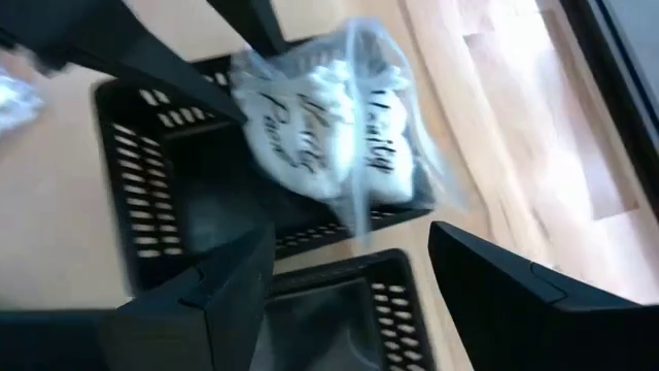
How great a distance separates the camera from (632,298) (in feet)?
0.763

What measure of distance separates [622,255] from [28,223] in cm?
39.7

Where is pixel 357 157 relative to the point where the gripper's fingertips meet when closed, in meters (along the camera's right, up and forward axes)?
(0.004, 0.032, 0.060)

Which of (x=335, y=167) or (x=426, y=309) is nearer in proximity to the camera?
(x=335, y=167)

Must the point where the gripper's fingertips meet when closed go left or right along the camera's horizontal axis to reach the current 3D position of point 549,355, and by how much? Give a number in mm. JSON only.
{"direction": "right", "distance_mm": 29}

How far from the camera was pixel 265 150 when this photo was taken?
17.8 centimetres

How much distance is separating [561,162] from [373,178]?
0.172 m

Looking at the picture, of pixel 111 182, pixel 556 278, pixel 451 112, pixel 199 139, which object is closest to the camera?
pixel 556 278

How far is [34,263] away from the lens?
0.199 meters

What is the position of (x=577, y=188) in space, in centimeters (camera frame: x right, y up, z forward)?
(18.4, -0.3, 24.6)

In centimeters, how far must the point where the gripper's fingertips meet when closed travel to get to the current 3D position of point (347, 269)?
6.5

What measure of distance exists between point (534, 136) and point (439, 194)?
0.133m

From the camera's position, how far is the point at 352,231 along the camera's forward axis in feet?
0.558

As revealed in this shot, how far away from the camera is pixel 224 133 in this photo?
0.225 metres

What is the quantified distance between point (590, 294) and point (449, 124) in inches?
7.83

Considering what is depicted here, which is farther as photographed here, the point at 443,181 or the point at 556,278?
the point at 443,181

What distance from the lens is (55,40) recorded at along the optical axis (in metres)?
0.096

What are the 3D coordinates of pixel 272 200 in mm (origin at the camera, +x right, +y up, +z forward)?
(-36, -11, 220)

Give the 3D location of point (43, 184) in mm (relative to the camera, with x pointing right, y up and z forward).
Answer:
(-179, -1, 209)

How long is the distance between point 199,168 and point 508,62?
0.806 ft

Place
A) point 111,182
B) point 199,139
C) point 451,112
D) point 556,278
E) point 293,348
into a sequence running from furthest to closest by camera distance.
1. point 451,112
2. point 199,139
3. point 293,348
4. point 111,182
5. point 556,278

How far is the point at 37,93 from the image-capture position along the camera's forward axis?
0.220 m

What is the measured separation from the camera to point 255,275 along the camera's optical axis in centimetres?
8.1

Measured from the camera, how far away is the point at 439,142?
24.2cm

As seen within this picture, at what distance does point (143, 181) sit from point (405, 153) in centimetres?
14.1

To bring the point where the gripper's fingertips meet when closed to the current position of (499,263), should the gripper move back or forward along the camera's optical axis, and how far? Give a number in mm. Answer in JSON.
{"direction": "back", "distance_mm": 33}

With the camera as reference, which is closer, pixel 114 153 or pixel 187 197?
pixel 114 153
